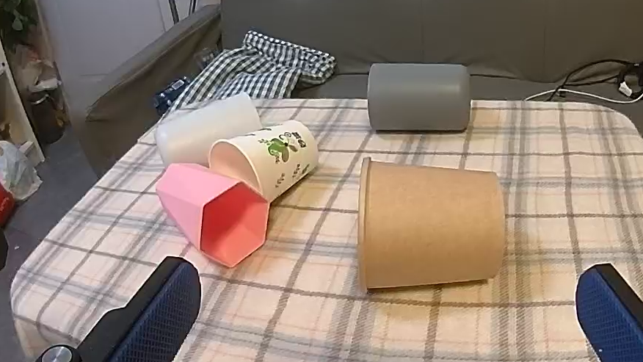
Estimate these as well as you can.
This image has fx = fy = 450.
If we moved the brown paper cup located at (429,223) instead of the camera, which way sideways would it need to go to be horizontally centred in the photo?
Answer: Left
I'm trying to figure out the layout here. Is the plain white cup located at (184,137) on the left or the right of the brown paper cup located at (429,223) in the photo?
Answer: Left
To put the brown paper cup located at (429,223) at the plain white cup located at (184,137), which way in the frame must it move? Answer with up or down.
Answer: Up
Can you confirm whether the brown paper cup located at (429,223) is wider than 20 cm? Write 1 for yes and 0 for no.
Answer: 0
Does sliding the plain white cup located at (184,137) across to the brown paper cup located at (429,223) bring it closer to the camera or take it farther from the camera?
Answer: Closer
